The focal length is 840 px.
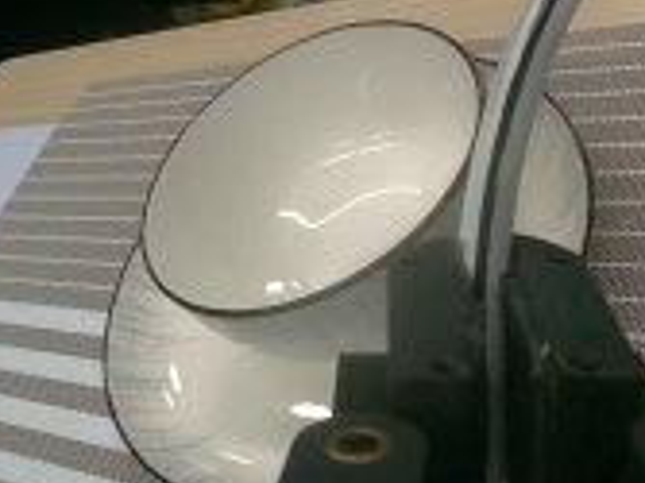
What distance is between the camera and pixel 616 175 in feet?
0.934

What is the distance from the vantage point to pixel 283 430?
0.282 metres

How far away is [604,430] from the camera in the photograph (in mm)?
74

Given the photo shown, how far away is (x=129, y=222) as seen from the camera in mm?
411

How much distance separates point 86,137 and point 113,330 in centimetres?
19.3

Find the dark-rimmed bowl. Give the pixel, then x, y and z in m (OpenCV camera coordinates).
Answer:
(307, 171), at (-0.005, -0.024, 0.299)

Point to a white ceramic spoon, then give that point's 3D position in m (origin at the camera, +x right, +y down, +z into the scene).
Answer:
(507, 171), at (0.024, -0.009, 0.107)

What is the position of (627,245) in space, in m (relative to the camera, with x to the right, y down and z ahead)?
(0.100, 0.001, 0.266)

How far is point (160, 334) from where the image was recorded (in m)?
0.318

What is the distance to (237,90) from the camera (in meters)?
0.294

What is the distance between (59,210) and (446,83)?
262 mm

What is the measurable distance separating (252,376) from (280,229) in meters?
0.053

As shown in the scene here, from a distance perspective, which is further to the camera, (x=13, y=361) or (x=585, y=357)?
(x=13, y=361)

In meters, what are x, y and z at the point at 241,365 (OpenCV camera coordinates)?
(-0.028, 0.045, 0.307)

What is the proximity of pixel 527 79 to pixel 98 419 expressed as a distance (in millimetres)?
274

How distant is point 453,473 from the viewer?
7.9cm

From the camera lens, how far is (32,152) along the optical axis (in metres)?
0.497

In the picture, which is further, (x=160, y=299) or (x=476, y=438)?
(x=160, y=299)

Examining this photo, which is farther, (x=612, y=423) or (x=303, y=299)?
(x=303, y=299)
